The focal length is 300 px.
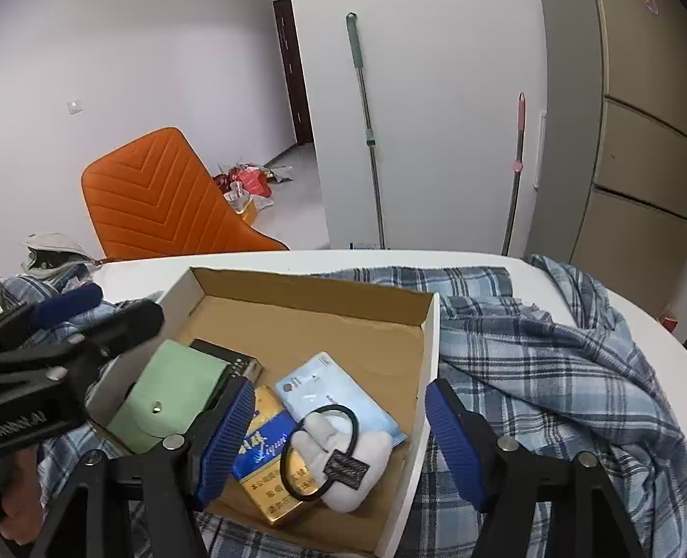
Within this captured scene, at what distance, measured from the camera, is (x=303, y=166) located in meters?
3.12

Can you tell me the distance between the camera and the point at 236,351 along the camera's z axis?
222 mm

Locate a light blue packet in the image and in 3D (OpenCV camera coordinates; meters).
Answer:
(323, 388), at (-0.012, 0.068, 0.179)

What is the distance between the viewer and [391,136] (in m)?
1.12

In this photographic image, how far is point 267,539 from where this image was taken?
128 millimetres

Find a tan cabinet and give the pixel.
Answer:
(649, 146)

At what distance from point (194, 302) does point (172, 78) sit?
2.38 meters

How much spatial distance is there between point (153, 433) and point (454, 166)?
49.59 inches

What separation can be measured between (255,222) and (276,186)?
0.70m

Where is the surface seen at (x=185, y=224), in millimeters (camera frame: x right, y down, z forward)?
(-468, -170, 810)

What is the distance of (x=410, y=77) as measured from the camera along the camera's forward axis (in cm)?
94.2

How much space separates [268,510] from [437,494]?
101mm

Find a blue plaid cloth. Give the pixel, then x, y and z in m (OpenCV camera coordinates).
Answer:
(535,368), at (0.138, 0.061, 0.177)

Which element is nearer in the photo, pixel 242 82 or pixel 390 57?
pixel 390 57

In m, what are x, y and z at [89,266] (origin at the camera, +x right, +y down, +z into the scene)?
(-0.475, -0.035, 0.422)

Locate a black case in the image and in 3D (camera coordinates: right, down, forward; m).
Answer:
[227,358], at (-0.089, 0.060, 0.215)

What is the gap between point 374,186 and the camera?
1.25m

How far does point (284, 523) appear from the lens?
0.14 metres

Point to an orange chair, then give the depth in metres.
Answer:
(160,196), 0.735 metres

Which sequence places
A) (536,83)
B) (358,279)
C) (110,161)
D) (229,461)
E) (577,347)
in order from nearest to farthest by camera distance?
(229,461) → (577,347) → (358,279) → (110,161) → (536,83)

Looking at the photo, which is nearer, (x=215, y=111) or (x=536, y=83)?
(x=536, y=83)

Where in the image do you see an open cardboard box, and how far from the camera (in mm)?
(429,349), 193 mm

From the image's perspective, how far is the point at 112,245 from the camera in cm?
63.6
